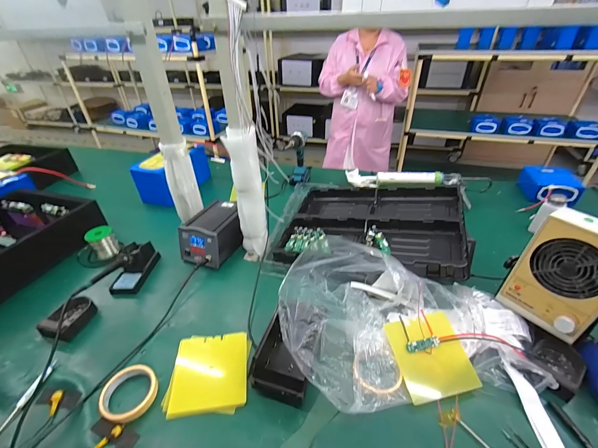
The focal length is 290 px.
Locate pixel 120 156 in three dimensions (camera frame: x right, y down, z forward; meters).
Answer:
(-1.016, -0.385, 1.638)

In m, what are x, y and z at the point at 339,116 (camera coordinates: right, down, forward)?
(0.226, -0.607, 1.617)

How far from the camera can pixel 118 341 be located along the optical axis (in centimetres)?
64.9

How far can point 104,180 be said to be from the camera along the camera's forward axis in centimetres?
151.5

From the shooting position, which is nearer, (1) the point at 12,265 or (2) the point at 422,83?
(1) the point at 12,265

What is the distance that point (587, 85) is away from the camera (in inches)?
68.21

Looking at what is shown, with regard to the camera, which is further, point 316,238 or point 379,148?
point 379,148

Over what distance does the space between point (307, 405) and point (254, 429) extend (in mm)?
98

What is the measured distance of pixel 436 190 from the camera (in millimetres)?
839

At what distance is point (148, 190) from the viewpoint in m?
1.040

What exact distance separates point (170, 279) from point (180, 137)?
395mm

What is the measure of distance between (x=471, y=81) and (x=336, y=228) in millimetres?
2214

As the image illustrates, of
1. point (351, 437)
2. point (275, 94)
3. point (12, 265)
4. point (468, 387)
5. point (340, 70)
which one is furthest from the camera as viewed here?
point (275, 94)

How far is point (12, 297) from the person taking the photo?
711 millimetres

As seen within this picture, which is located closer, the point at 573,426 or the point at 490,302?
the point at 573,426

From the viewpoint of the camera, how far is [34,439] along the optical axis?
461mm

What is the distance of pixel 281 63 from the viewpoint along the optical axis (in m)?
2.557

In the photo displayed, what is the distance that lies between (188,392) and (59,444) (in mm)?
200

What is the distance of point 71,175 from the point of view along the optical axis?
51.44 inches

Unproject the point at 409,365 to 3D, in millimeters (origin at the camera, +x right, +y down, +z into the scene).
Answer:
(207, 265, 537)

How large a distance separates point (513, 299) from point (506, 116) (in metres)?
1.605

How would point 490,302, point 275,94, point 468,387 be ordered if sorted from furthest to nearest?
point 275,94
point 490,302
point 468,387

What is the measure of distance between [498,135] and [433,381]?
67.60 inches
